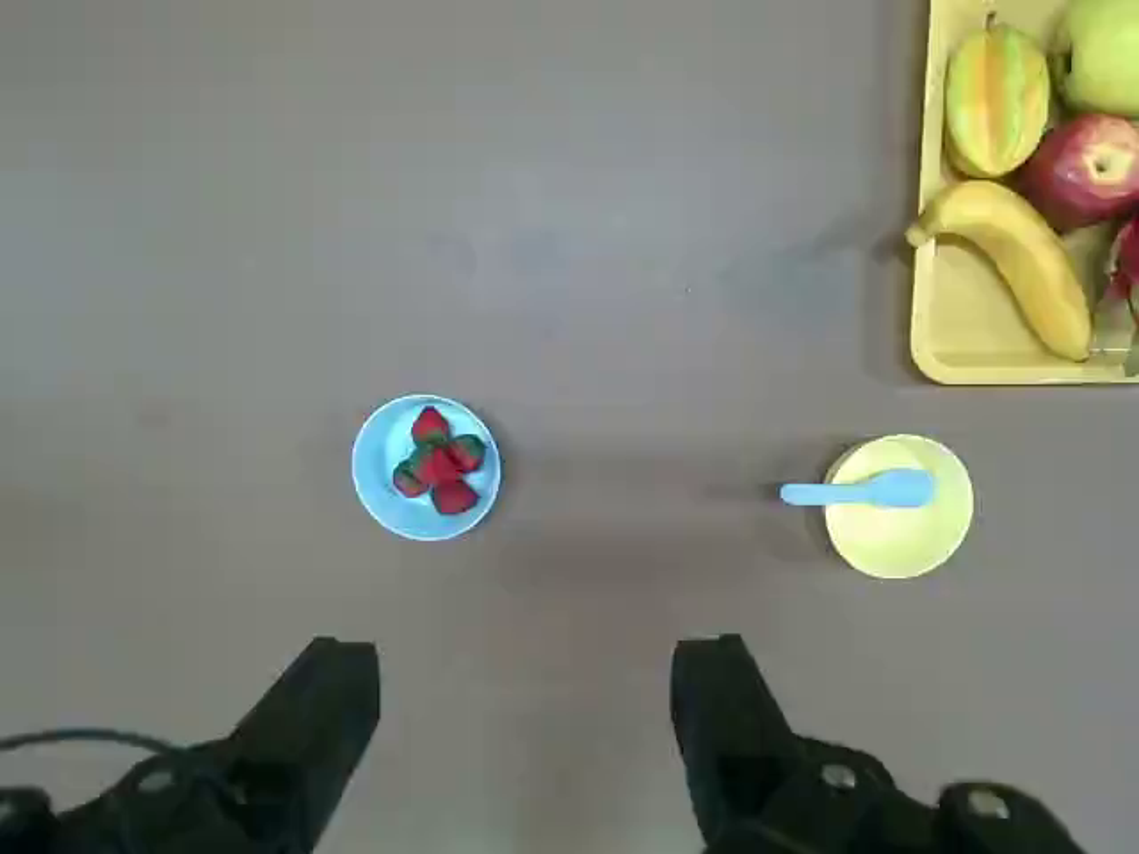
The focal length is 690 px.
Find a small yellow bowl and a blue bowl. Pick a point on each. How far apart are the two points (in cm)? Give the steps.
Small yellow bowl: at (899, 545), depth ≈ 57.6 cm
Blue bowl: at (371, 467), depth ≈ 56.7 cm
Gap in the image plane ≈ 44.6 cm
Depth gap = 57.6 - 56.7 = 0.9 cm
Distance = √(gap in the image plane² + depth gap²) = √(44.6² + 0.9²) = 44.6 cm
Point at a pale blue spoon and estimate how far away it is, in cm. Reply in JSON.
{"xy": [860, 493], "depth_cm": 55.0}
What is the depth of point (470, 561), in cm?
61.1
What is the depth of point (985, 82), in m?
0.496
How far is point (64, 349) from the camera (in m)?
0.587
